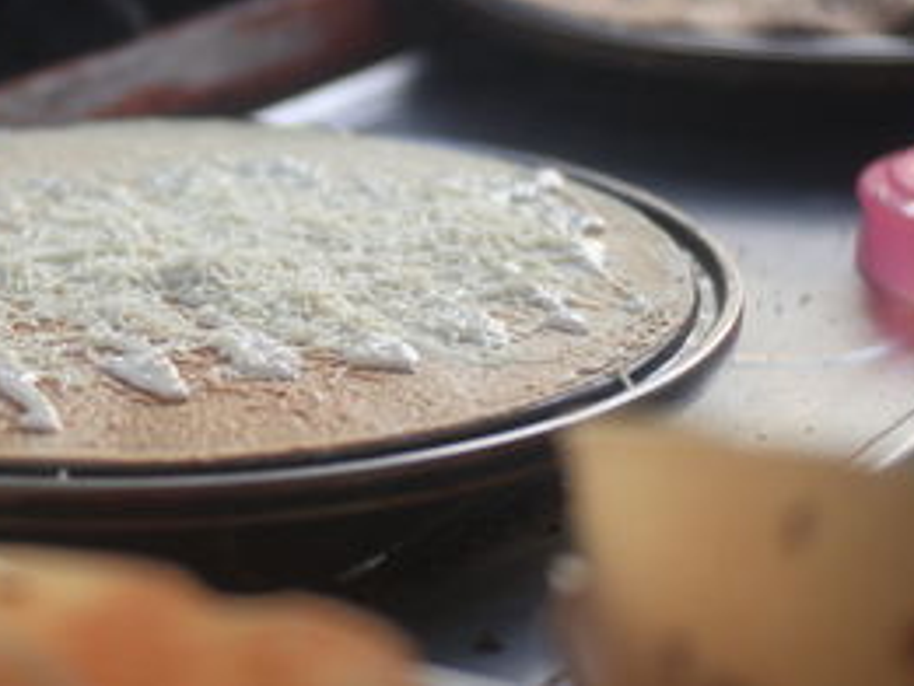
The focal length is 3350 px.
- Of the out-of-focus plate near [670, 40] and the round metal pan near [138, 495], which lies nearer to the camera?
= round metal pan
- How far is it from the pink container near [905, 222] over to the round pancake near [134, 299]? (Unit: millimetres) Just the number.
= 240
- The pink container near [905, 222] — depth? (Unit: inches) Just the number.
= 39
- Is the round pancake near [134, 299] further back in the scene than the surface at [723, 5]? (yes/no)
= no
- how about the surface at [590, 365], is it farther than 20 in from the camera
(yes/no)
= yes
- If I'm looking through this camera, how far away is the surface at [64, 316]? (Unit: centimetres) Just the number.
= 90
